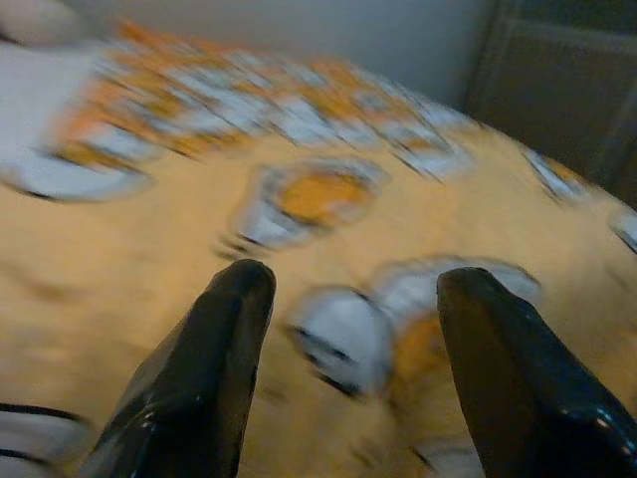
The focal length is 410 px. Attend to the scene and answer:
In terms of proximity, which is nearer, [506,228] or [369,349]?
[369,349]

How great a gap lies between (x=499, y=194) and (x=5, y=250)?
59.4cm

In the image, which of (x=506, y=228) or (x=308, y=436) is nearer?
(x=308, y=436)

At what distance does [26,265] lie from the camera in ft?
1.122

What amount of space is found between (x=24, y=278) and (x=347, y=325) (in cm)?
28.8

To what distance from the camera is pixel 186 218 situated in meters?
0.423

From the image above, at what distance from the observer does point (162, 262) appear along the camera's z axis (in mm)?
369

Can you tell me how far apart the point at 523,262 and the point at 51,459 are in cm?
51.8

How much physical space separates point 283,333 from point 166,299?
4.29 inches

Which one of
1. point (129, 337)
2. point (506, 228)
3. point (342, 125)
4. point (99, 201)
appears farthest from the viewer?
point (342, 125)

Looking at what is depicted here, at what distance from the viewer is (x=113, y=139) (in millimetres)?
569

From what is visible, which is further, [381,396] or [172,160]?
[172,160]

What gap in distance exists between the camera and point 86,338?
32.9 cm

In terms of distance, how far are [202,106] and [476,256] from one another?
0.563 m

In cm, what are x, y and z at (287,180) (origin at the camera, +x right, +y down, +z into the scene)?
(-4.6, -7.8, 53.0)

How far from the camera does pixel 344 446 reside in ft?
1.395

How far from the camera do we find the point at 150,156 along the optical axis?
536 mm

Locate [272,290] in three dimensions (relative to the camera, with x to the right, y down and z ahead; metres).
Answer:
(-0.013, 0.013, 0.106)

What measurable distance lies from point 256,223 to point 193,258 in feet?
0.279

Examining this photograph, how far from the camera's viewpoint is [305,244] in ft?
1.433

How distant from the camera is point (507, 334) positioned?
7.2 centimetres

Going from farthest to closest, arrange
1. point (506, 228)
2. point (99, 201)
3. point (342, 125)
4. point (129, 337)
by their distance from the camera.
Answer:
1. point (342, 125)
2. point (506, 228)
3. point (99, 201)
4. point (129, 337)

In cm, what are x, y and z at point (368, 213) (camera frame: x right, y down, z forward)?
(5.8, -3.3, 50.5)
